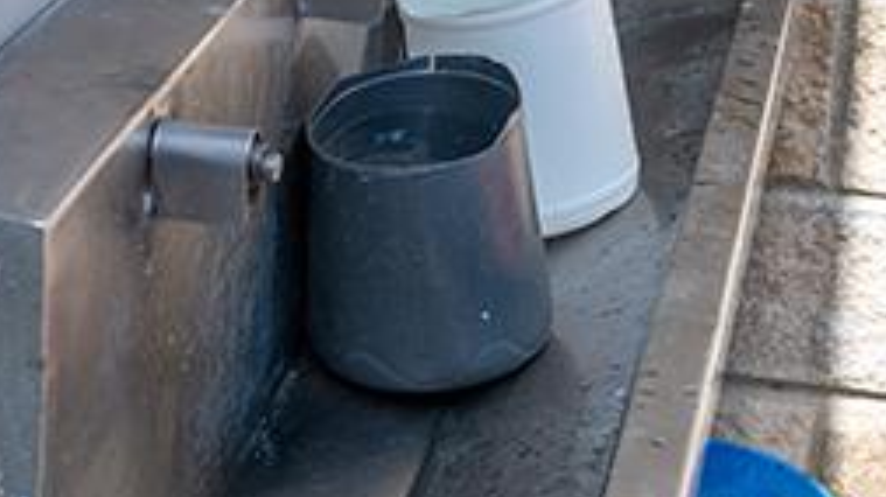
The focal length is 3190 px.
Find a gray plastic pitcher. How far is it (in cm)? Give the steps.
Location: (425, 229)
Endpoints: (418, 61), (428, 390)
Apparent size = √((428 - 418)² + (390 - 61)²) = 329 px
Real size ≈ 19.7 cm
Depth = focal length × real size / apparent size = 3190 × 19.7 / 329 = 191.0 cm
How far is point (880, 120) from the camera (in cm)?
267.6
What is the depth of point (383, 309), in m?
1.904
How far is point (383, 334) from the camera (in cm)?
191.1
